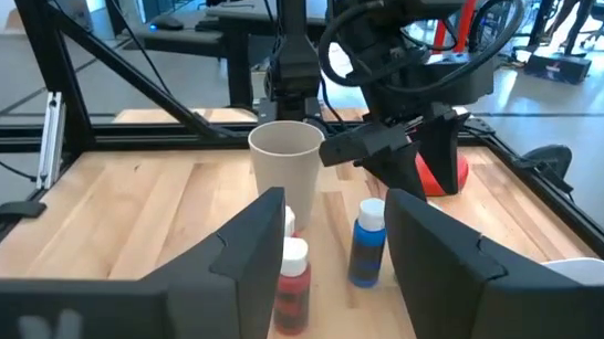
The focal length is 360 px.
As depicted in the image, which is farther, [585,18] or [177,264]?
[585,18]

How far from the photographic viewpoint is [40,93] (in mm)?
2979

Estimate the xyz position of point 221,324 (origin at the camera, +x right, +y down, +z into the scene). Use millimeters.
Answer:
(-11, 22, 51)

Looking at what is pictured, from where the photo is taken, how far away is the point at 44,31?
0.506m

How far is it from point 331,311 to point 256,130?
8.42 inches

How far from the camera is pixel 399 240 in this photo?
93 mm

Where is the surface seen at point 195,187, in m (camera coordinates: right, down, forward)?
(-0.158, 0.026, 0.535)

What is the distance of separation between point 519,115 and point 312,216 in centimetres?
301.4

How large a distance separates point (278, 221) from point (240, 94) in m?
1.112

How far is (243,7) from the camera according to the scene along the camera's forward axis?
1066 mm

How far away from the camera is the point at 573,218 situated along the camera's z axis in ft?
1.534

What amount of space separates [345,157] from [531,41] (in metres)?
4.987

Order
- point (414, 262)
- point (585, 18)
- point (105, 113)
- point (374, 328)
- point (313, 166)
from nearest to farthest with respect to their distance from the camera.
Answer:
point (414, 262) < point (374, 328) < point (313, 166) < point (105, 113) < point (585, 18)

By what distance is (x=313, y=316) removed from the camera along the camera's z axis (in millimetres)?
354

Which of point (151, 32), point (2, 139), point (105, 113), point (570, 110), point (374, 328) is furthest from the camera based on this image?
point (570, 110)

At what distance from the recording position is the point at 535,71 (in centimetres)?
381.7

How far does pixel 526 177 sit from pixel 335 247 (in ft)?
1.131

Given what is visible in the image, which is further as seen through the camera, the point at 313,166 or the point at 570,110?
the point at 570,110

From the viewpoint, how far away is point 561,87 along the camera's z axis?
136.15 inches

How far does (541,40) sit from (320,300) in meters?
4.995

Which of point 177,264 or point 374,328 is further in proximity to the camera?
point 374,328

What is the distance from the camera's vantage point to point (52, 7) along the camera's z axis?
49.3cm

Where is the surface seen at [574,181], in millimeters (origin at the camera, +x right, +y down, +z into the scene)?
(1609, 72, 2078)
